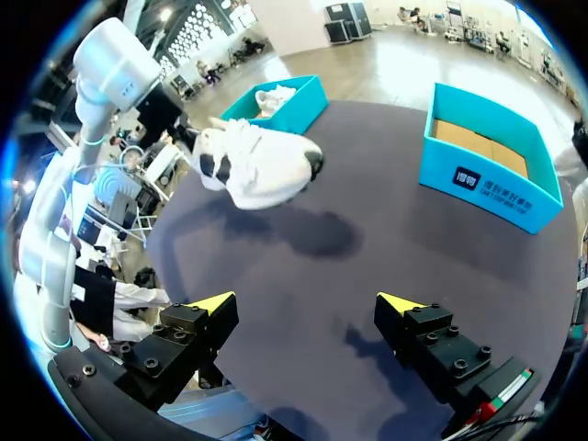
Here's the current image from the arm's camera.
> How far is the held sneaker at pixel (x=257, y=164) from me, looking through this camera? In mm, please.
215
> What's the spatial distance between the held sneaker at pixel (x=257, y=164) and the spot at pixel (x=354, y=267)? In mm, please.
269
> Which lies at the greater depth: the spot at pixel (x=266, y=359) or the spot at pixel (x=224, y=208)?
spot at pixel (x=224, y=208)
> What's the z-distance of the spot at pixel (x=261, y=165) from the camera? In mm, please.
213
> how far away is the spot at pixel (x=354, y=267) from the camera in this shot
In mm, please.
373
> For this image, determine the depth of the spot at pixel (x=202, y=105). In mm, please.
4381
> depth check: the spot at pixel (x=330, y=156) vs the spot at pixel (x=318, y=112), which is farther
spot at pixel (x=318, y=112)
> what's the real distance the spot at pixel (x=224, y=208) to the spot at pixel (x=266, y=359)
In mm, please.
468
